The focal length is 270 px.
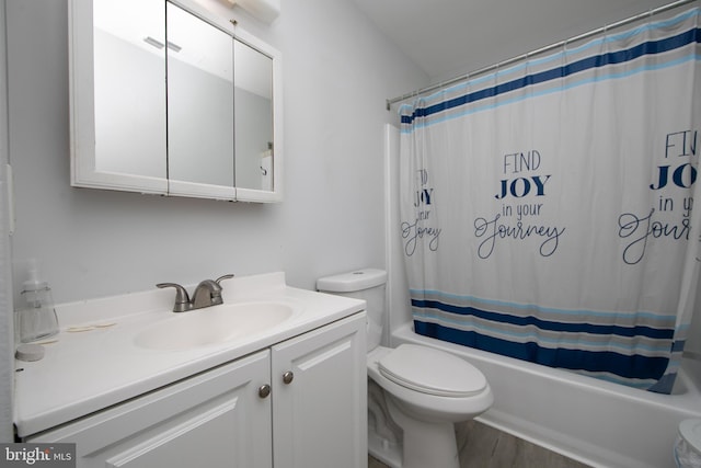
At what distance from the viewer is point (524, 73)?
1.39m

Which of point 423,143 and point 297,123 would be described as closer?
point 297,123

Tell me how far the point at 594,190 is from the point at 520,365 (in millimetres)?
916

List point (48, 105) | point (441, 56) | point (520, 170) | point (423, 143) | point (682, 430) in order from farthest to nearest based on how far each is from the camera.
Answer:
point (441, 56), point (423, 143), point (520, 170), point (682, 430), point (48, 105)

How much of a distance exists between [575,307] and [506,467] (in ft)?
2.57

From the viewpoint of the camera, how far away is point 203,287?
2.92ft

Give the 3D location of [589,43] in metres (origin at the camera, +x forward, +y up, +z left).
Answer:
(1.23, 0.86, -1.08)

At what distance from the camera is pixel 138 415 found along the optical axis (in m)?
0.45

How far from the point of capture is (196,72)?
0.95 meters

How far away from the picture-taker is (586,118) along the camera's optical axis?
126cm

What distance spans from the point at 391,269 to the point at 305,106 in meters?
1.12

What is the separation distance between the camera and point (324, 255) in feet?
4.61

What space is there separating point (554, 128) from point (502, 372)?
4.09ft

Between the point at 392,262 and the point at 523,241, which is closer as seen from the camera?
the point at 523,241

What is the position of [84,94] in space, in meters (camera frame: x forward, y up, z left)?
(0.70, 0.36, 0.68)

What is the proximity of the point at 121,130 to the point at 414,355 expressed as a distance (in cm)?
136

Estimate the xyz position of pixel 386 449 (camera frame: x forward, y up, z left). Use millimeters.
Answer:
(1259, -995, -164)

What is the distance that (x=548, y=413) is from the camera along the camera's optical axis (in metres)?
1.29

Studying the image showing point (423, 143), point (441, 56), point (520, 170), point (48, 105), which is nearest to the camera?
point (48, 105)

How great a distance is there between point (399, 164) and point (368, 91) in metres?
0.51

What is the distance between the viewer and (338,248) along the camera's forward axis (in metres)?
1.49

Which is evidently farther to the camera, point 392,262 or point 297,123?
point 392,262

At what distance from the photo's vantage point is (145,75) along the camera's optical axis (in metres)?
0.82
